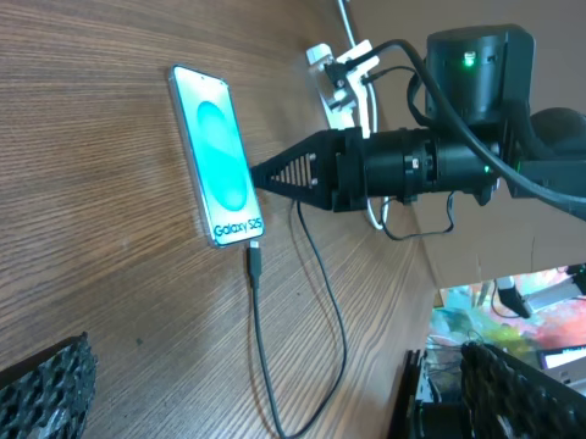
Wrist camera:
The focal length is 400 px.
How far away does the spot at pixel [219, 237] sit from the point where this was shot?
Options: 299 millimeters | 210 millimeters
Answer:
299 millimeters
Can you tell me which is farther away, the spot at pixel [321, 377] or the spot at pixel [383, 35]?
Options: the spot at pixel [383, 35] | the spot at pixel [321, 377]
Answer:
the spot at pixel [383, 35]
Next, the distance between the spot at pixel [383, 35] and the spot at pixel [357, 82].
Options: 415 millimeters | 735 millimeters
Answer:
415 millimeters
